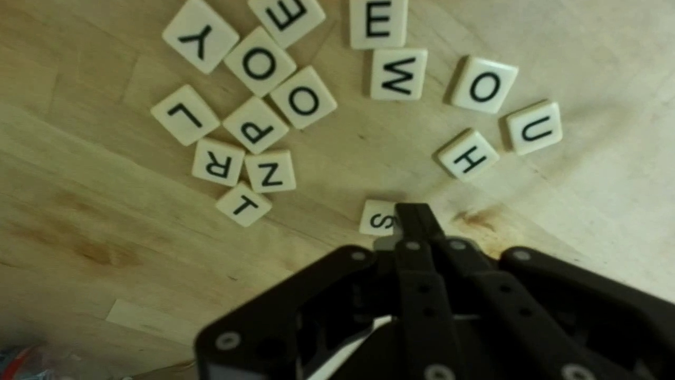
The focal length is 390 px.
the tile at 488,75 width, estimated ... 19 millimetres
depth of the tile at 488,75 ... 138 millimetres
